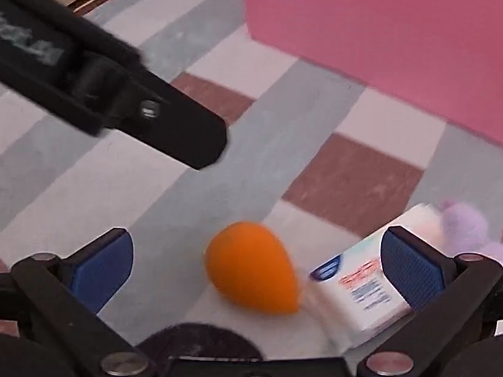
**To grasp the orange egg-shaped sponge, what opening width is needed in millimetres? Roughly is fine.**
39 mm

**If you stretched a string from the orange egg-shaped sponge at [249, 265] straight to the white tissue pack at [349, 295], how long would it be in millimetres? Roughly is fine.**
51 mm

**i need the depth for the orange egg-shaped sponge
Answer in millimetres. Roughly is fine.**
212 mm

